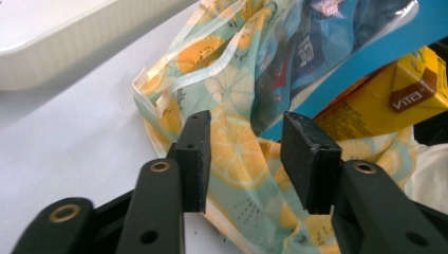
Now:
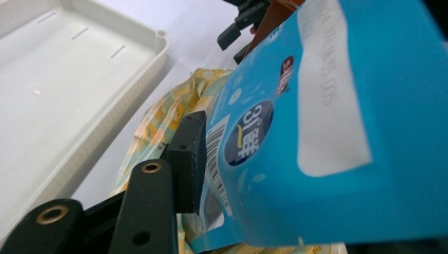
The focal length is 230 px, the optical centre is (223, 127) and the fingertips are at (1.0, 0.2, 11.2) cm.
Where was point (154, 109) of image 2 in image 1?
out of view
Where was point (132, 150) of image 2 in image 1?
[194, 21]
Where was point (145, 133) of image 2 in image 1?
[213, 6]
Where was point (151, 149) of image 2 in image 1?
[220, 22]
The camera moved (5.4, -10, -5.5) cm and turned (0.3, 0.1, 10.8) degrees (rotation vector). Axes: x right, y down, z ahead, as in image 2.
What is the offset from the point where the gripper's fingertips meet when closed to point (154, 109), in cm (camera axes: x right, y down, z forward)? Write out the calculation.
Match in image 1: out of view, so can't triangulate
Depth by eye ~ 27.3 cm
Right of the camera = (x - centre x) * depth / focal length = (154 - 223) * 27.3 / 230 = -8.2 cm
Down from the camera = (y - centre y) * depth / focal length = (109 - 127) * 27.3 / 230 = -2.1 cm
From the fingertips = (right, down, depth) - fingertips = (-8.2, -2.1, 27.3) - (1.0, 0.2, 11.2) = (-9.2, -2.3, 16.1) cm
Between the fingers? no
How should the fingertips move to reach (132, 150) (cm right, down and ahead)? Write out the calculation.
Match in image 1: (194, 21)
Lens distortion: small
Without the rotation = (194, 21) rotated by (-0.3, -0.1, -10.8) degrees = (174, 30)
Parallax in y = 30 - 150 = -120 px
Pixels from centre = 30 - 127 = -97 px
Depth = (focal length * move down - pixels from centre * move ahead) / parallax = (230 * (-10) - (-97) * (-5.5)) / (-120) = (-2300 - 533.5) / (-120) = -2833.5 / (-120) = 23.6 cm
Right of the camera = (x - centre x) * depth / focal length = (132 - 223) * 23.6 / 230 = -9.3 cm
Down from the camera = (y - centre y) * depth / focal length = (150 - 127) * 23.6 / 230 = 2.4 cm
From the fingertips = (right, down, depth) - fingertips = (-9.3, 2.4, 23.6) - (1.0, 0.2, 11.2) = (-10.3, 2.2, 12.4) cm
Between the fingers? no
